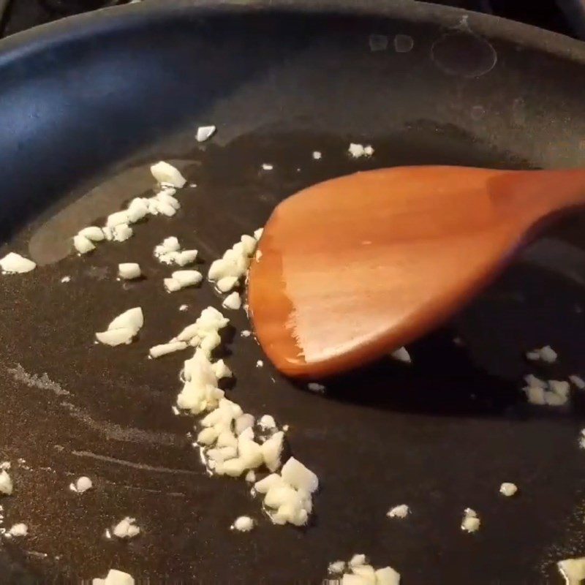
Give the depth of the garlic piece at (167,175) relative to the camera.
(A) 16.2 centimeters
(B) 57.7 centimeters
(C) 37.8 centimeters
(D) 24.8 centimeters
C

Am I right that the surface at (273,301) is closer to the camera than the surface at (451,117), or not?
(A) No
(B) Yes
B

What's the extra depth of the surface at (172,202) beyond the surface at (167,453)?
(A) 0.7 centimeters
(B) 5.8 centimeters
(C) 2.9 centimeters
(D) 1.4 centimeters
B

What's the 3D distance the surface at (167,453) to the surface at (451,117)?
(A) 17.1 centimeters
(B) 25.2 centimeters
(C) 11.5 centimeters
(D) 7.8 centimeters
A

